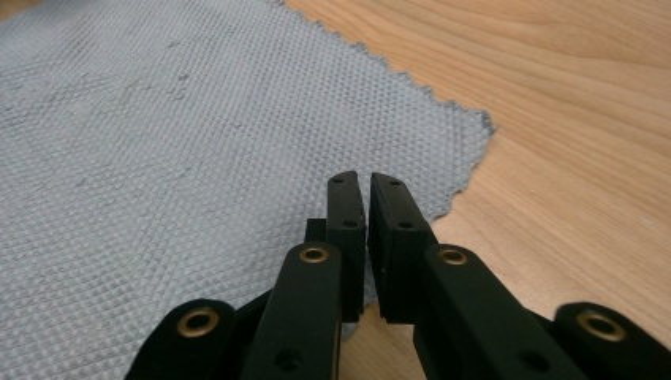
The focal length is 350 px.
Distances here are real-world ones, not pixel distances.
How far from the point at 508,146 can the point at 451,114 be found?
26 mm

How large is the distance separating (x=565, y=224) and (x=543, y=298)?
29 mm

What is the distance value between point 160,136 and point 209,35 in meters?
0.065

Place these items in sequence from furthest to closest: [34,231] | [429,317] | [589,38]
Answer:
1. [589,38]
2. [34,231]
3. [429,317]

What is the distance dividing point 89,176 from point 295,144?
0.275 feet

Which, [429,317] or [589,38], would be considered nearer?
[429,317]

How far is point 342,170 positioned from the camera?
12.9 centimetres

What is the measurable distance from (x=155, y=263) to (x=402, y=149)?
96mm

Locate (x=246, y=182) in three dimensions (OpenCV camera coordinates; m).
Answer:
(-0.035, -0.003, 0.135)

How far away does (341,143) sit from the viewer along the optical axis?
14.1 centimetres

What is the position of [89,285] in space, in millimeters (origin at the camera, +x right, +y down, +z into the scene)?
(-71, 28, 98)

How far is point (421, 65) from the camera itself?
0.161 metres

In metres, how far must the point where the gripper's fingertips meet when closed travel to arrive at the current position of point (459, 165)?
0.047

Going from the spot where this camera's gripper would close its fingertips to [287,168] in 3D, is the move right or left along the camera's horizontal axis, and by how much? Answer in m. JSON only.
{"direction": "left", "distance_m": 0.028}

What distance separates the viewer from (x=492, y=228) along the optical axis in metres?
0.119

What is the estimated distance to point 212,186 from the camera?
0.442 ft

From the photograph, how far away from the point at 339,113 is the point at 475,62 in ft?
0.232

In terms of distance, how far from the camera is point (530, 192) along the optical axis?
126 millimetres

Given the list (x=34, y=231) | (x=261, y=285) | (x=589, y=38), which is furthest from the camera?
(x=589, y=38)

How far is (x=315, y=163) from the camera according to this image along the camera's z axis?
0.137m

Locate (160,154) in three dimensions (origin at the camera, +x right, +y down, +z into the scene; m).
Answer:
(-0.072, -0.015, 0.142)

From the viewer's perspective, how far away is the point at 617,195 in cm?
12.5

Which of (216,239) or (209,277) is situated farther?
(216,239)

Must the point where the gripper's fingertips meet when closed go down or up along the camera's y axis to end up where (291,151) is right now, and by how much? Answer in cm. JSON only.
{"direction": "up", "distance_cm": 2.2}

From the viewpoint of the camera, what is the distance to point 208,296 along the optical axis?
0.317ft

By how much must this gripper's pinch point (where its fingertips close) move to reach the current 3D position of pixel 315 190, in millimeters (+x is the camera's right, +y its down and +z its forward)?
(-15, -6, 6)

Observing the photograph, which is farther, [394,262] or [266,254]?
[266,254]
